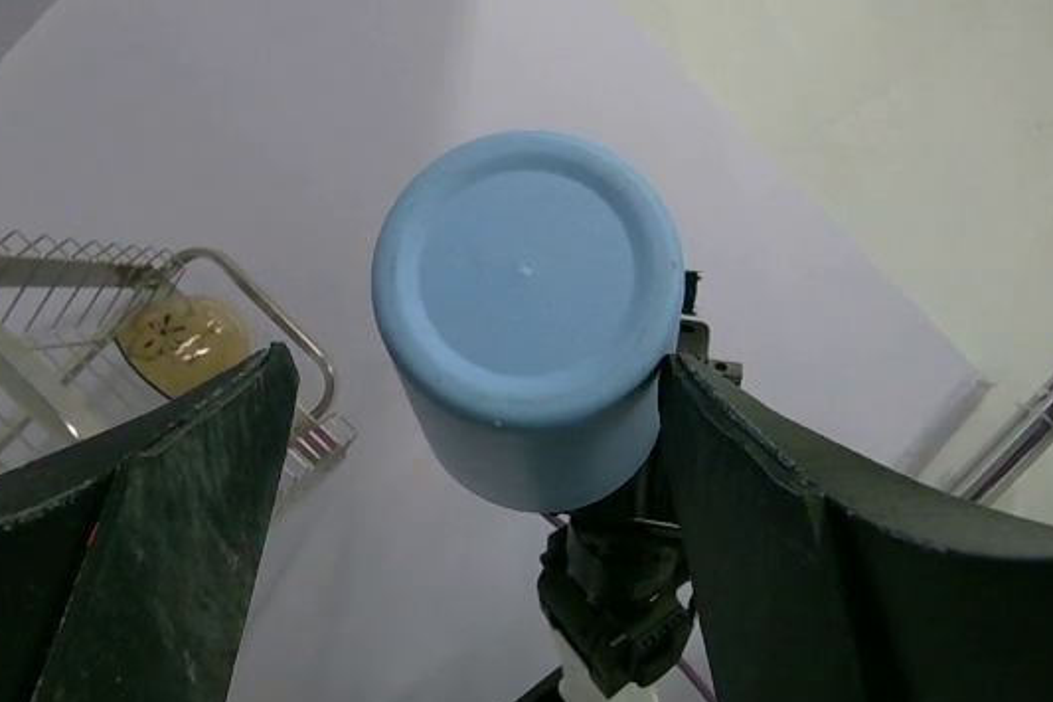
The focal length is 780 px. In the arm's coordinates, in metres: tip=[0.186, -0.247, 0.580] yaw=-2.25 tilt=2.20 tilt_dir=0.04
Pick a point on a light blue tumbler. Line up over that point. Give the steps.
Light blue tumbler: at (528, 267)
Going straight down, the gripper lands at: (474, 365)
Gap right in the image ≈ -0.005 m (measured parallel to the ground, though from here the point appears right of the landing spot)
Gap up in the image ≈ 0.001 m
Image right, in the arm's axes = (cos(yaw), sin(yaw)) = (cos(-2.25), sin(-2.25)) = (-0.628, -0.778)
Image up, in the arm's axes = (-sin(yaw), cos(yaw)) = (0.778, -0.628)
Move = gap right × image right + gap up × image up = -0.005 × (-0.628, -0.778) + 0.001 × (0.778, -0.628) = (0.004, 0.003) m
New position = tip + move = (0.186, -0.247) + (0.004, 0.003) = (0.190, -0.244) m
Length of the move = √(0.004² + 0.003²) = 0.005 m
Lined up to begin with (within 0.02 m)? 0.005 < 0.02, so yes
